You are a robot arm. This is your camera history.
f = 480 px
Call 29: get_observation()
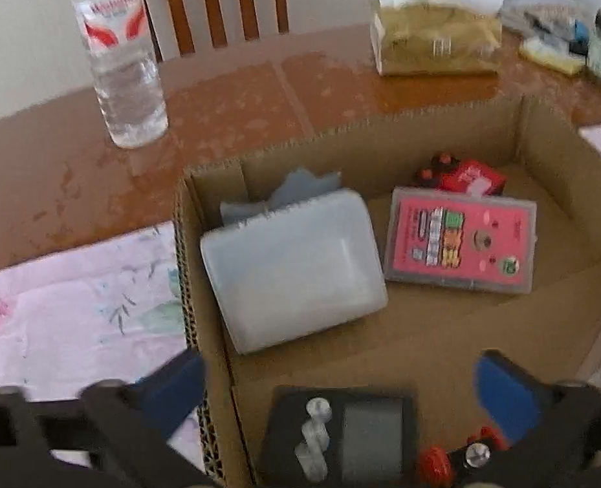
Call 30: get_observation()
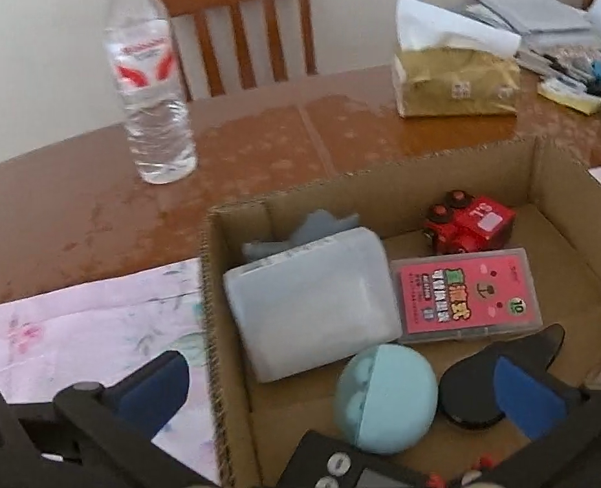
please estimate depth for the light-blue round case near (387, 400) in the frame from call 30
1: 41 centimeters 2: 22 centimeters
2
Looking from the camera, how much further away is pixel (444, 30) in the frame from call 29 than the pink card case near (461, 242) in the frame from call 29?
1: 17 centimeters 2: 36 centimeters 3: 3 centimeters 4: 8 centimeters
1
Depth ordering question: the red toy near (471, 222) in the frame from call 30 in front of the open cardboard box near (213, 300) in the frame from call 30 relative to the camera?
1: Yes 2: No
2
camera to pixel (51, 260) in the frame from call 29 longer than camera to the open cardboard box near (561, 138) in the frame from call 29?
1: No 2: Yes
2
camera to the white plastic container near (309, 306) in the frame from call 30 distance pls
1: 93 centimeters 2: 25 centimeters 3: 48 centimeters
2
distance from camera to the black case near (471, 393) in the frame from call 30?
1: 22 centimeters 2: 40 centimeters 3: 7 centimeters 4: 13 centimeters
1
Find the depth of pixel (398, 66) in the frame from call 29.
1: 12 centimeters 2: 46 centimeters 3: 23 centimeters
2
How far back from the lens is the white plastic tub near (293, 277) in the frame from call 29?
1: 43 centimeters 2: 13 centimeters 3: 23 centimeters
3
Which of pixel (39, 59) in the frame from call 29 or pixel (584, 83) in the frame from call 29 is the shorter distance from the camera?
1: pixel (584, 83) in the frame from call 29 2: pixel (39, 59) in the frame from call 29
1
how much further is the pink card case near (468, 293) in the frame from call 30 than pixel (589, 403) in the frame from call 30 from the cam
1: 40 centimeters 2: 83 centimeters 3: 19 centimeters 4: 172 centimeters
3
